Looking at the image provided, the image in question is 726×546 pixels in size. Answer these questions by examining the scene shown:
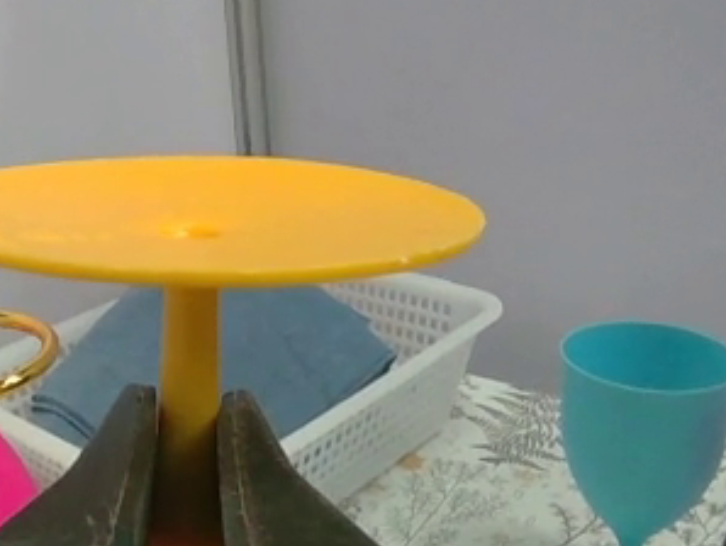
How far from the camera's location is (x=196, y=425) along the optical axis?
12.5 cm

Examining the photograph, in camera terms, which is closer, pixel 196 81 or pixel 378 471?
pixel 378 471

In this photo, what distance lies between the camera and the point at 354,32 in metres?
0.877

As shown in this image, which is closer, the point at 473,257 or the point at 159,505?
the point at 159,505

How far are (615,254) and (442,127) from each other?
7.18 inches

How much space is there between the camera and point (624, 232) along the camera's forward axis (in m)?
0.805

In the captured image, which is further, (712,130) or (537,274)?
(537,274)

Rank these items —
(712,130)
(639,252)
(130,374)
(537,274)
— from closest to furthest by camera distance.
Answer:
(130,374) < (712,130) < (639,252) < (537,274)

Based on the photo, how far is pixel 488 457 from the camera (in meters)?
0.725

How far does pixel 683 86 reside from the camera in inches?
29.44

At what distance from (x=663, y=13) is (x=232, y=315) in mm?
387

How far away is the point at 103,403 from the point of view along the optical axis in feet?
2.073

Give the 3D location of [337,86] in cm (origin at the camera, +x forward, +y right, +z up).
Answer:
(90.5, -2.6, 17.5)

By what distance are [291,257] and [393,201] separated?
3.1 centimetres

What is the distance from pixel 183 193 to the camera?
0.138m

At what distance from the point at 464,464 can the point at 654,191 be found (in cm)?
26.2

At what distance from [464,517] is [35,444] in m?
0.289

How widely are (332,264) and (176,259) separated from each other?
1.7cm

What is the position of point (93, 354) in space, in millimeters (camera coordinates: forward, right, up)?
(668, -195, -59)

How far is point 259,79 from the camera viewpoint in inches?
37.06

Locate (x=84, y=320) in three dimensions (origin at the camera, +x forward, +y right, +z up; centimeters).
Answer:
(71.3, -21.6, -3.7)

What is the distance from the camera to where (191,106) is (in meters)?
0.895

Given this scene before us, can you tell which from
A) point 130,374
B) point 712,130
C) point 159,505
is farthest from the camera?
point 712,130
